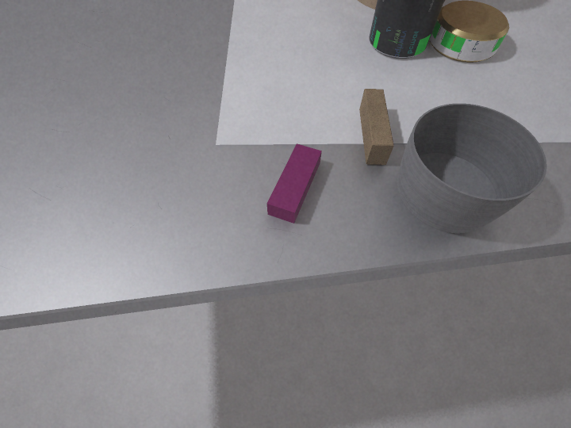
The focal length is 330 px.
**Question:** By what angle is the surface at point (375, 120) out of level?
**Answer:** 0°.

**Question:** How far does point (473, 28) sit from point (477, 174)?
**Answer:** 19.8 cm.

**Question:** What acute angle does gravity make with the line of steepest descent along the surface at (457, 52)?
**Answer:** 0°.

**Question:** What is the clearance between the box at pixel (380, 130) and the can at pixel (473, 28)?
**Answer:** 13.7 cm.

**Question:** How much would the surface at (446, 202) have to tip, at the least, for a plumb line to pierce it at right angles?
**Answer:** 87°.

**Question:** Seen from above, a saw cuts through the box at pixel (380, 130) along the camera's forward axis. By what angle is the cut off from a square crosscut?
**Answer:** 88°.

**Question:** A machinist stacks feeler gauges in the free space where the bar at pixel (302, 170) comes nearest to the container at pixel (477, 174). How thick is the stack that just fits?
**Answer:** 7.2 cm.

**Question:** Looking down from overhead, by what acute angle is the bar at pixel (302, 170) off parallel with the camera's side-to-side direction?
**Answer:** 69°.

